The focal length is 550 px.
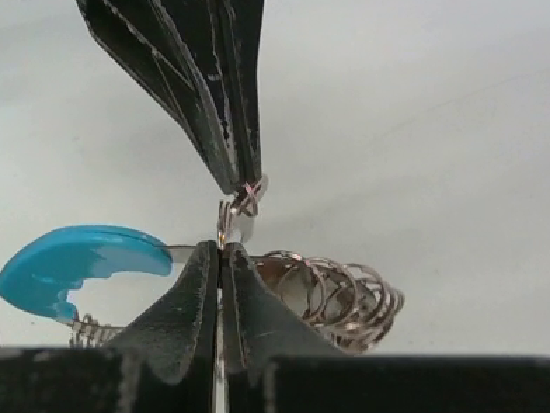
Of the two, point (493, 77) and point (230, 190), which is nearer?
point (230, 190)

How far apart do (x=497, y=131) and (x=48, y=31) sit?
45.2 centimetres

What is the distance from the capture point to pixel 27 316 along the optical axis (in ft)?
1.274

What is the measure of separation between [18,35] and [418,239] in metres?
0.423

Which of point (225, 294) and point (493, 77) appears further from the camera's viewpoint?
point (493, 77)

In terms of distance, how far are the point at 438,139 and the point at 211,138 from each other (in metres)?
0.395

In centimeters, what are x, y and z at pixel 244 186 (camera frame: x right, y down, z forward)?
(-1.1, -0.7, 18.7)

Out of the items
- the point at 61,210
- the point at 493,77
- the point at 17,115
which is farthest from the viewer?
the point at 493,77

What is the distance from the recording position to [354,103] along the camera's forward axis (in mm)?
537

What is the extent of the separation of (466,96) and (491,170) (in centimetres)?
8.8

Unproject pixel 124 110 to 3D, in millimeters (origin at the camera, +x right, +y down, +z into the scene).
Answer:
(-138, -88, 491)

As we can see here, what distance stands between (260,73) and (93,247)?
0.407 m

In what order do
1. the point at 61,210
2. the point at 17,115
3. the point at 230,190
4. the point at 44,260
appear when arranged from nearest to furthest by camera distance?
the point at 44,260 < the point at 230,190 < the point at 61,210 < the point at 17,115

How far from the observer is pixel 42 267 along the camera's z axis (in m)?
0.168

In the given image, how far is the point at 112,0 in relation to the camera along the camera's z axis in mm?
168

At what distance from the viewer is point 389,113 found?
0.538 m

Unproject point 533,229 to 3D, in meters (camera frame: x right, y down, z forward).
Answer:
(0.223, 0.020, 0.496)

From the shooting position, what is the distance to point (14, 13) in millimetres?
530

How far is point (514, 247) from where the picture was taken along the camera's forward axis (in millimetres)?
483

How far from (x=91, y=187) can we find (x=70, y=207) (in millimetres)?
24

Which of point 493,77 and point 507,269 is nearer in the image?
point 507,269

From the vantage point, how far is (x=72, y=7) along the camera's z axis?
54.4cm

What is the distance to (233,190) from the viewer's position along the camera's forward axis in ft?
0.615
